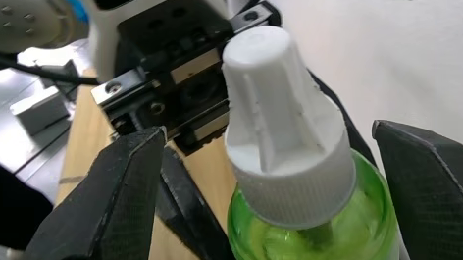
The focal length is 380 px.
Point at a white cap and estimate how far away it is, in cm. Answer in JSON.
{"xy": [287, 143], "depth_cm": 8.2}
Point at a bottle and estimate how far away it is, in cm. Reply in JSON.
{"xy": [313, 225], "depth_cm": 8.8}
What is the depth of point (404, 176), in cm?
9.0
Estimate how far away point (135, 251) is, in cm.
7.6
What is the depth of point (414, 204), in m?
0.085
